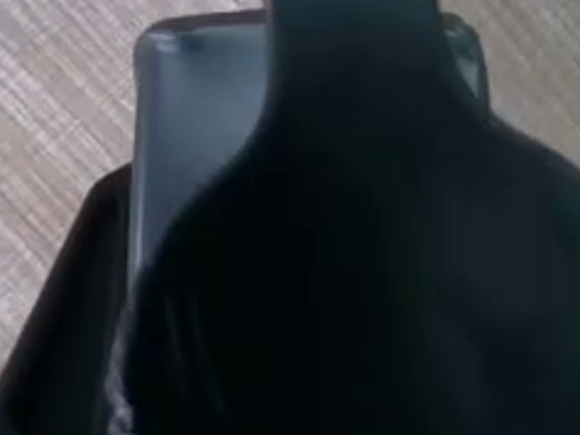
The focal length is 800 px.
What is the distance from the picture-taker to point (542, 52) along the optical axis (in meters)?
0.19

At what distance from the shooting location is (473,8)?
18.8 centimetres

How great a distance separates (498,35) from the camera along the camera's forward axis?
0.621ft

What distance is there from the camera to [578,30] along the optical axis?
0.20m

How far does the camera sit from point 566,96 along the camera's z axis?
0.19m

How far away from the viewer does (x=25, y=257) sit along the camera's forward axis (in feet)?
0.52

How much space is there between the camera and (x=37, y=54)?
0.16 m
